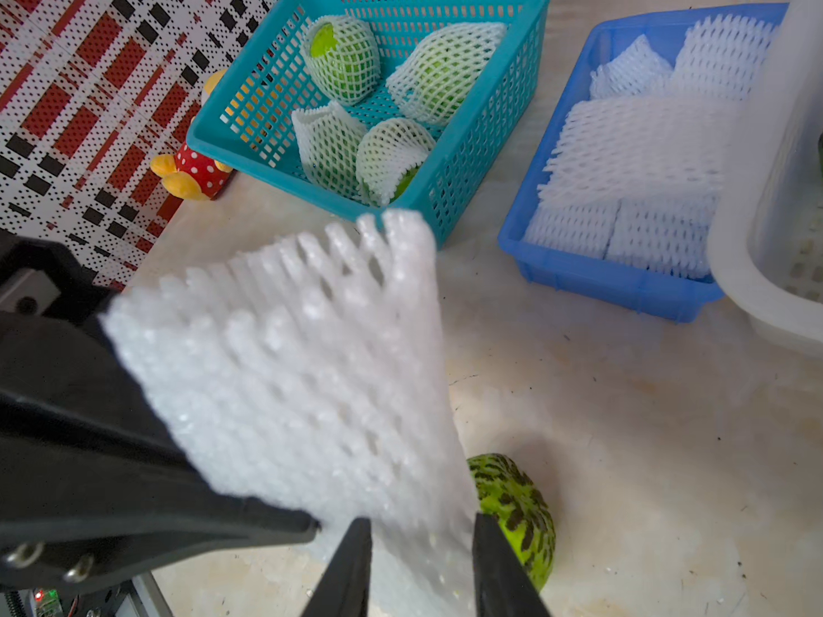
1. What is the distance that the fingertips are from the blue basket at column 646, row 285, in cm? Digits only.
19.4
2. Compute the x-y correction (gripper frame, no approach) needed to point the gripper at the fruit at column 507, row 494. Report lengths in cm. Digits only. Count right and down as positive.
[5.0, 7.8]
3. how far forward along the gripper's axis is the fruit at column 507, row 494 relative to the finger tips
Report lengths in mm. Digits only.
83
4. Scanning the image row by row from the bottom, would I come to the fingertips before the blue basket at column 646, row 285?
yes
